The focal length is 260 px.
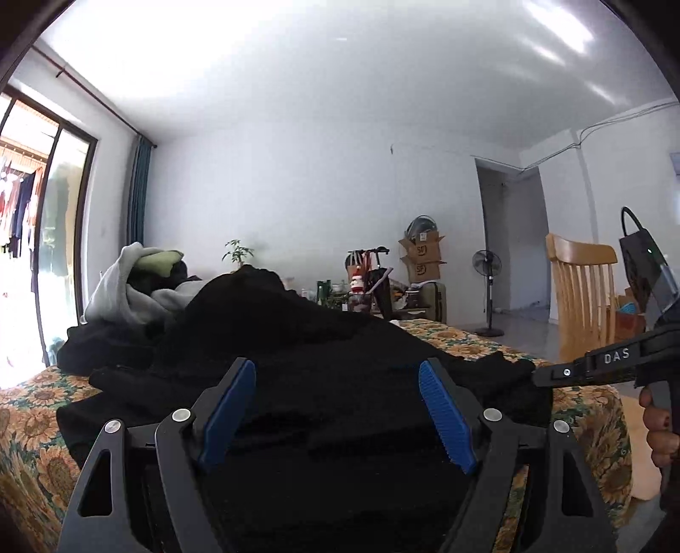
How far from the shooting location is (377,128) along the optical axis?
2682 millimetres

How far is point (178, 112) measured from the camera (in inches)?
76.47

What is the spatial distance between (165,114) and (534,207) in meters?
5.021

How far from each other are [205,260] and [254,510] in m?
2.859

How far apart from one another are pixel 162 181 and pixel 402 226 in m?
2.903

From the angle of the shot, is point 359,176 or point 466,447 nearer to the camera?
point 466,447

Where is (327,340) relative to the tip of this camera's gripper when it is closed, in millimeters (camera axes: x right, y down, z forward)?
(-15, 50, 321)

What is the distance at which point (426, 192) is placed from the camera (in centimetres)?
279.9

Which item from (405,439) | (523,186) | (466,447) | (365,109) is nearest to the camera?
(466,447)

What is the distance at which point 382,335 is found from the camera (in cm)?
45.5

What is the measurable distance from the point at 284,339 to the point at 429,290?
237.4 centimetres

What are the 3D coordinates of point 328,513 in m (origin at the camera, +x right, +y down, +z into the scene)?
(-0.005, 0.117, 0.102)

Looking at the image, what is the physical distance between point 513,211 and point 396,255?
90.66 inches

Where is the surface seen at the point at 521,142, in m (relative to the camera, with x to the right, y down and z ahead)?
(2.654, -2.148, 2.593)

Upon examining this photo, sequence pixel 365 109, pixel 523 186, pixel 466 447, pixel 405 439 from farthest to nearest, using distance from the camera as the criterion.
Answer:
pixel 523 186, pixel 365 109, pixel 405 439, pixel 466 447

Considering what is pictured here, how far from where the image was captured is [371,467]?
0.456ft

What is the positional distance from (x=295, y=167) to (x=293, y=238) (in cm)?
80.8

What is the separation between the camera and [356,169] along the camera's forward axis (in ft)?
8.878

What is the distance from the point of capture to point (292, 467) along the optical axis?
0.461ft

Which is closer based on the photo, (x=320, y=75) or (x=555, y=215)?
(x=320, y=75)

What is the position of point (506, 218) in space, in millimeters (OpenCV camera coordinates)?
(2606, -1134, 3291)

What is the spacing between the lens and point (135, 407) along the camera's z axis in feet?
0.524

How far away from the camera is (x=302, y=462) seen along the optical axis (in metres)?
0.146

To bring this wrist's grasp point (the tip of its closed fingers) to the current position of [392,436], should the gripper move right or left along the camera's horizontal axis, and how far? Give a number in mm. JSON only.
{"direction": "right", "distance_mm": 38}

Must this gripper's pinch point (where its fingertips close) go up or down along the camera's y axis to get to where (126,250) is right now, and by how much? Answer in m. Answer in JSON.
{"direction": "up", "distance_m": 0.114}

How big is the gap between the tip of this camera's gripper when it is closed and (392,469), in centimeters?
8.6
